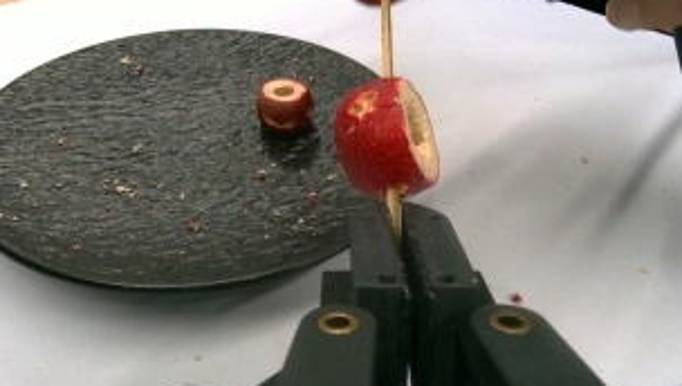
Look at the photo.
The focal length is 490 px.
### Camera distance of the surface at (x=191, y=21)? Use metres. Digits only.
0.374

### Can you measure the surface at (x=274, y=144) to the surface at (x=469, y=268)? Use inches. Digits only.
7.2

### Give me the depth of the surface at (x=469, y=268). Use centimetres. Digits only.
8.1

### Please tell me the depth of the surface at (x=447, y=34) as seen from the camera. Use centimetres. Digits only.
39.8

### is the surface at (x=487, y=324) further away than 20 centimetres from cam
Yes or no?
no

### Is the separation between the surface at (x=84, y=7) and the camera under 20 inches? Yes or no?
yes

